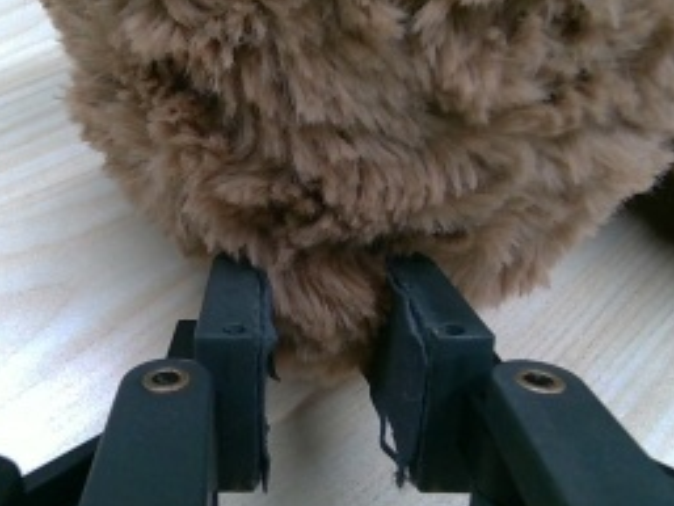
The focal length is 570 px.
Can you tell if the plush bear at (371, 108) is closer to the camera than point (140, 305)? Yes.
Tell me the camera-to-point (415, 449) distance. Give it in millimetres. 80 millimetres.
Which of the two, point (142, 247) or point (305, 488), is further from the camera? Point (142, 247).
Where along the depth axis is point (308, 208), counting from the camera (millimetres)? 87 millimetres.
